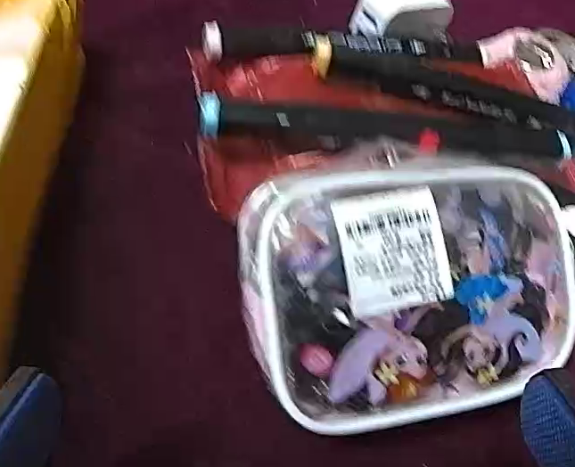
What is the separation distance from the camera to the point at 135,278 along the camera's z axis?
0.606ft

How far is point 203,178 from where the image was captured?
0.708ft

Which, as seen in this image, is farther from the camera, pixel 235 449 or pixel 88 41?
pixel 88 41

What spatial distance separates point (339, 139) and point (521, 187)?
0.223 feet

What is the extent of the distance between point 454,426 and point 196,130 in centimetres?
15.7

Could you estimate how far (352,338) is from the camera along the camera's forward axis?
15.1 centimetres

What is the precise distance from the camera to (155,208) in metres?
0.203

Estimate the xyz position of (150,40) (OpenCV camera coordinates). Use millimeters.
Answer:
(-71, -98, 263)

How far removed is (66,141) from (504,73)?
213mm

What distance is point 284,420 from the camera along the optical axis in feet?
0.539

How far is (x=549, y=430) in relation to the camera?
0.318 feet

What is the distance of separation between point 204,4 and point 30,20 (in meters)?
0.107

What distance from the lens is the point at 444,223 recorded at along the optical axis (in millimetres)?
157

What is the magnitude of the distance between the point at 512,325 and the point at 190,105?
163 mm

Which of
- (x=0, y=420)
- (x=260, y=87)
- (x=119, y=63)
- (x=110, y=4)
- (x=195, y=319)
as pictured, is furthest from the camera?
(x=110, y=4)

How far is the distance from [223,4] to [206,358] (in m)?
0.208

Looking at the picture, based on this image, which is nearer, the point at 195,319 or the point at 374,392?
the point at 374,392

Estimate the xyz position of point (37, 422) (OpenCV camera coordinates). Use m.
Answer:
(-0.052, 0.040, 0.101)

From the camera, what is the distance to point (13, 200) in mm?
163

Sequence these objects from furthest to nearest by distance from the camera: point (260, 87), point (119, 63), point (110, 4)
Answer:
point (110, 4) → point (119, 63) → point (260, 87)

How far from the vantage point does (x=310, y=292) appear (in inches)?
5.86

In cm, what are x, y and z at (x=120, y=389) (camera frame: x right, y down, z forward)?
(-5.2, 4.9, 16.1)

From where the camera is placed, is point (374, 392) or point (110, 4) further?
point (110, 4)
